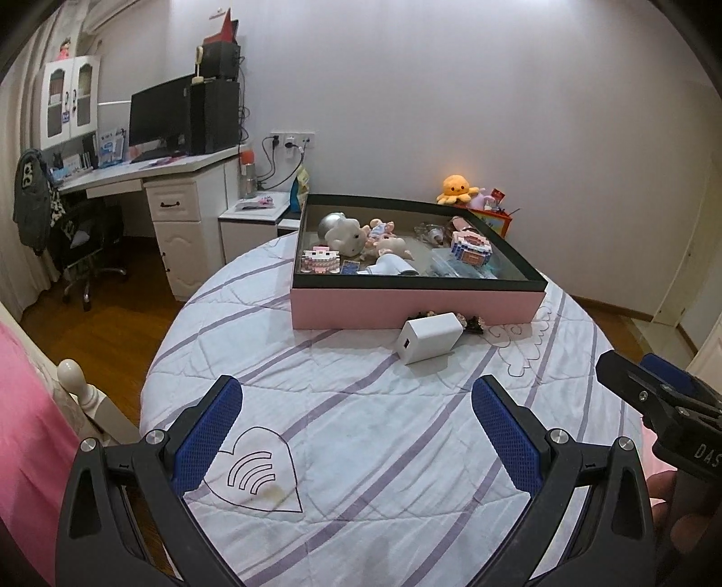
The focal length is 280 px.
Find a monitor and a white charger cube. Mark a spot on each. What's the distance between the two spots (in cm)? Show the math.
Monitor: pixel (158, 118), depth: about 102.4 cm
White charger cube: pixel (429, 337), depth: about 21.7 cm
Gap across the image: about 156.3 cm
Depth gap = 102.4 - 21.7 = 80.7 cm
Total distance = sqrt(gap across the image^2 + depth gap^2) = sqrt(156.3^2 + 80.7^2) = 175.9 cm
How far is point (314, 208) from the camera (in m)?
0.412
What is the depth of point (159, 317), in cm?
118.5
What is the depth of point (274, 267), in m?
0.334
